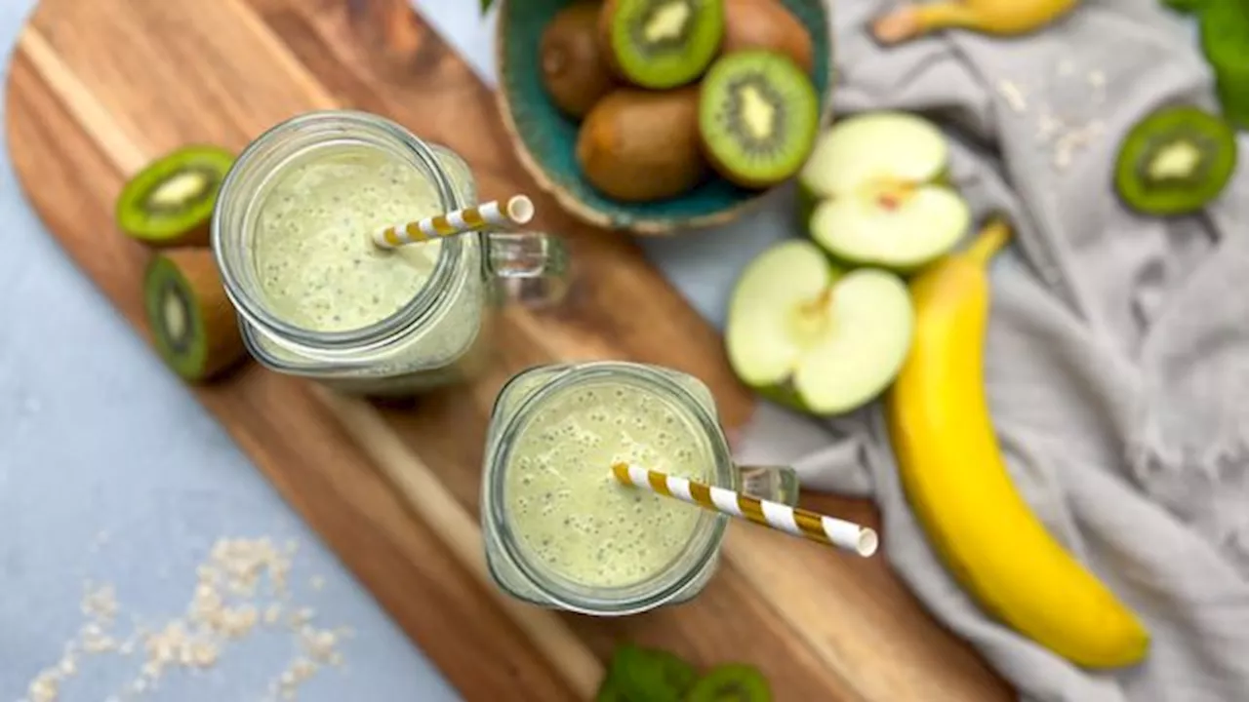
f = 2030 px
> Which is the closer of the two, the yellow banana at (984, 480) or the striped paper straw at (752, 509)?
striped paper straw
> Which is the more distant of the glass mason jar at (427, 315) and the green apple half at (817, 330)?
green apple half
> How far back from the lens is the spot at (317, 289), in cm? Digits only.
66.2
> how far away is the spot at (687, 71) from the camera in this shot
[cm] Digits only.
73.9
> Can you tell how far the spot at (252, 574) is from the camera, in cm? Digits only.
76.6
> Estimate the distance that separates the glass mason jar at (427, 315) and the striped paper straw at (752, 509). [cm] Digits only.
12.3
> Less than 160 centimetres from the camera: is that where the spot at (43, 361) is? True or false?
true
